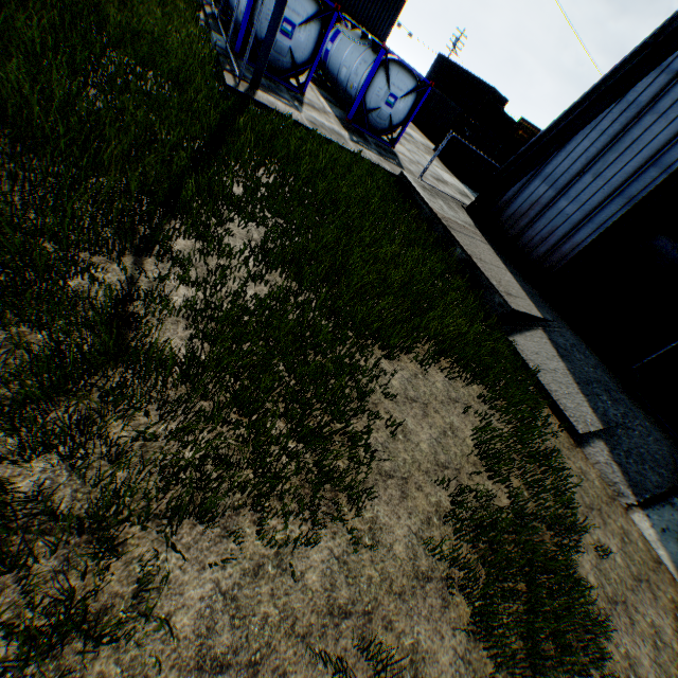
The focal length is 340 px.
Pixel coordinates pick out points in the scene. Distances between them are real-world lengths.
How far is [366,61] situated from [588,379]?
607 inches

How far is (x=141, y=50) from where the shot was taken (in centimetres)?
805

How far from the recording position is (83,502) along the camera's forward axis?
2.38m

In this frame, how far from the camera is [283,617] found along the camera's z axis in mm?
2539

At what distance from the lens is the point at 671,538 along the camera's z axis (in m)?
5.97

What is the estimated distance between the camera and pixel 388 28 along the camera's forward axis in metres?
24.8

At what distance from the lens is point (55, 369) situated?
2.53m

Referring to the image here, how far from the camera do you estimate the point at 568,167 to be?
35.2 feet

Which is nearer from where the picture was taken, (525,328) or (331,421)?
(331,421)

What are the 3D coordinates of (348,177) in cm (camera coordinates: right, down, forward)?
(25, -451, 946)

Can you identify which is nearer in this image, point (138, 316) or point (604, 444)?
point (138, 316)

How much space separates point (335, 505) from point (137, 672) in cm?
176

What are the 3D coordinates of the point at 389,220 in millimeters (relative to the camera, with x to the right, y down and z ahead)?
(1335, -3133, 8992)

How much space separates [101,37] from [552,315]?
12.8 metres

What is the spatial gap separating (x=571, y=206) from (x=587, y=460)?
26.1 ft

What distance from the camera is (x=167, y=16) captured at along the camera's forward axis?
10.9 m

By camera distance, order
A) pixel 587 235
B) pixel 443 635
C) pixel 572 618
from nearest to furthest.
pixel 443 635 → pixel 572 618 → pixel 587 235

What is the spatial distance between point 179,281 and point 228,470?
2359 mm

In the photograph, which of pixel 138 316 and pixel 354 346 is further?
pixel 354 346

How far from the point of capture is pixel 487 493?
455cm

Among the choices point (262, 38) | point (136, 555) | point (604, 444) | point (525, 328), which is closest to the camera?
point (136, 555)

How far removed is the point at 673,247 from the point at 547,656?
407 inches

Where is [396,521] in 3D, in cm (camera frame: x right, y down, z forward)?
(61, 192, 356)
